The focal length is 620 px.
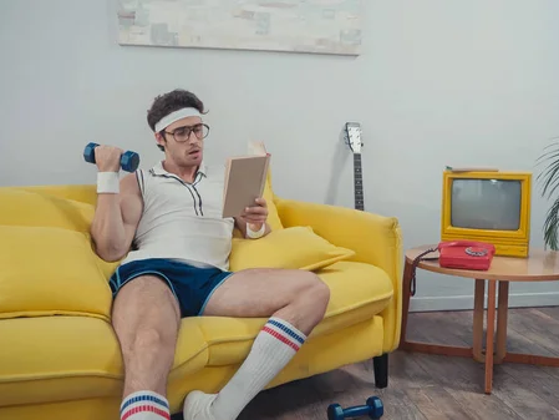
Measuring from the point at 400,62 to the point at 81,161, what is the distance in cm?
150

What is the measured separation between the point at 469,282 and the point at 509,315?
247mm

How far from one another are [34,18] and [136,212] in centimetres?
98

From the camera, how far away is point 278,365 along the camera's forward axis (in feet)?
5.39

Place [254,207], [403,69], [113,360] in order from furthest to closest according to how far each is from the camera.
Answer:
[403,69], [254,207], [113,360]

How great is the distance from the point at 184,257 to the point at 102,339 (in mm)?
486

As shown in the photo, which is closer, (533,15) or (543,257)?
(543,257)

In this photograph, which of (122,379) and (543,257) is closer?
(122,379)

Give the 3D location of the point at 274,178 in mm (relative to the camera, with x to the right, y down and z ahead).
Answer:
(-22, -141, 2794)

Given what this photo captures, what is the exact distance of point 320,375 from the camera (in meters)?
2.28

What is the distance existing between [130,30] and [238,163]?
1.03 m

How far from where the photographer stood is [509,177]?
7.78 feet

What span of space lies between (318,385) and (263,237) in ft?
1.83

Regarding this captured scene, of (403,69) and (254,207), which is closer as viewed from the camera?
(254,207)

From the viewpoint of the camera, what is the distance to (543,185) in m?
3.14

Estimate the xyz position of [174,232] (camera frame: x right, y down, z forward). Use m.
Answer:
(-0.33, 0.07, 1.94)

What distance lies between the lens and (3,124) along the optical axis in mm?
2393

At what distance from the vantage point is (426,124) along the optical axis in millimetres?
2958

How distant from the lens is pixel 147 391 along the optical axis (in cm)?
137

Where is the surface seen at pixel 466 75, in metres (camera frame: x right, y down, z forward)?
(0.90, -0.65, 2.98)

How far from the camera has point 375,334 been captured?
6.80 feet

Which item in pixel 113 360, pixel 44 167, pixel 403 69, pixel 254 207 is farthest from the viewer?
pixel 403 69

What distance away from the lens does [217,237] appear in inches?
78.6
